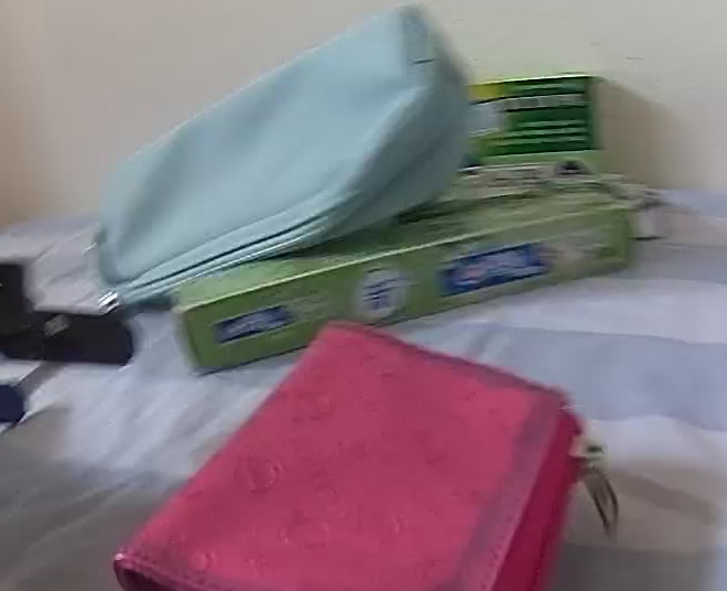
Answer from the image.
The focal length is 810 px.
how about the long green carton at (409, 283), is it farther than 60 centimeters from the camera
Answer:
no
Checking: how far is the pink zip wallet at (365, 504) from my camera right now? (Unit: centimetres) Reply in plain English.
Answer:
Roughly 12.3 centimeters from the viewpoint.
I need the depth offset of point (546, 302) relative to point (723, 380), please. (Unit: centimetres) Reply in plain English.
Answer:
Just about 8.3 centimeters.
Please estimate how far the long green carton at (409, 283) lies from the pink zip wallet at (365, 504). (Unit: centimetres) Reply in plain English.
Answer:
Just about 20.9 centimeters.
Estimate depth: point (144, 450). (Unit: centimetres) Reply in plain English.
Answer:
I'd estimate 27.0 centimeters.
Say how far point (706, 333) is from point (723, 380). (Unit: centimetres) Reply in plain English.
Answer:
Just about 3.9 centimeters.
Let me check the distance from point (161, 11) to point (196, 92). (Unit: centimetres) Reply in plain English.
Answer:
approx 7.3 centimeters
